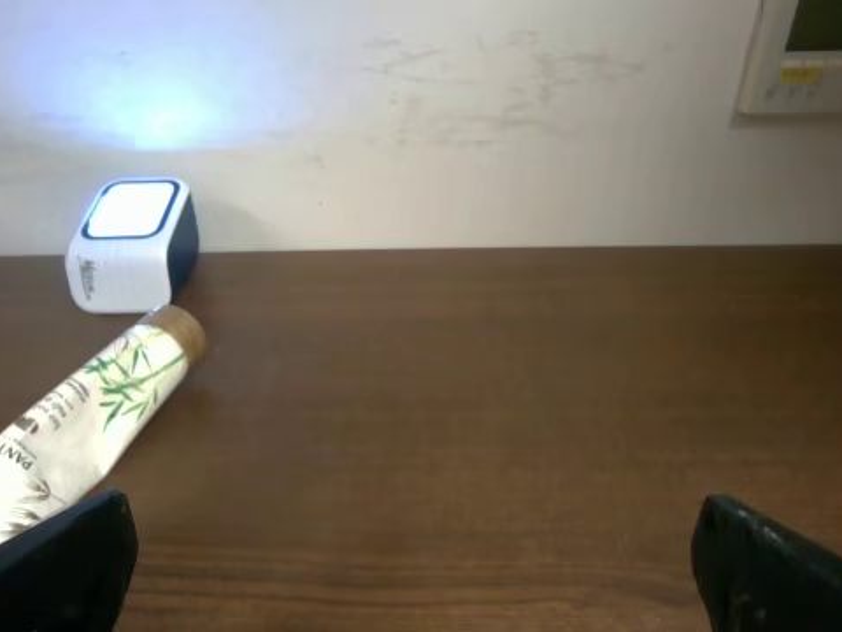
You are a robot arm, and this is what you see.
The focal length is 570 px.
Pushing the white barcode scanner to the tube moves it, in depth from the camera, closer
With the camera unmoved, the horizontal direction the tube must move in to be centred is right.
the on-screen vertical direction for getting the white barcode scanner to the tube is down
